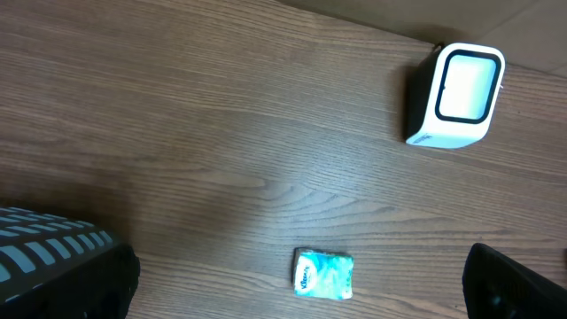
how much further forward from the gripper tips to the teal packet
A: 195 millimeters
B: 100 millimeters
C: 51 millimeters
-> A: 195 millimeters
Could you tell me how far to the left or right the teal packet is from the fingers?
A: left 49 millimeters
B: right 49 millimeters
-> B: right 49 millimeters
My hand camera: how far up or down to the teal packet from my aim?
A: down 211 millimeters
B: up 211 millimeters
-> A: down 211 millimeters
